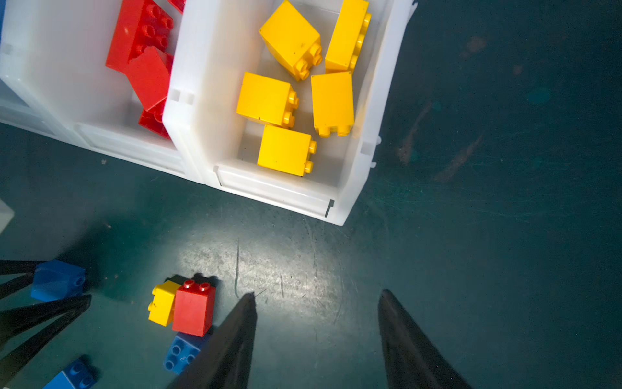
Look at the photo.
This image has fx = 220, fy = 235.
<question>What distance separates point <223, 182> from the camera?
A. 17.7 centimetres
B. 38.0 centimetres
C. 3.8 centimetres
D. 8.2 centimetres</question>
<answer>A</answer>
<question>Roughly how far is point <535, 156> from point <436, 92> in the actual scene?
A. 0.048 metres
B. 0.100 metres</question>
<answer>B</answer>
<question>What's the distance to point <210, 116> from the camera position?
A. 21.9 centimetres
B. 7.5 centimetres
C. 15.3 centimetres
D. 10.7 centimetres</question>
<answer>C</answer>
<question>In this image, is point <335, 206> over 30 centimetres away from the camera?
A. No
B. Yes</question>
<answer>A</answer>
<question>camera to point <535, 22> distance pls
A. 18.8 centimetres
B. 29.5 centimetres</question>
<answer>A</answer>
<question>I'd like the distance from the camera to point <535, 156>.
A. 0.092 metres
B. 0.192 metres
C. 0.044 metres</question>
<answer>B</answer>
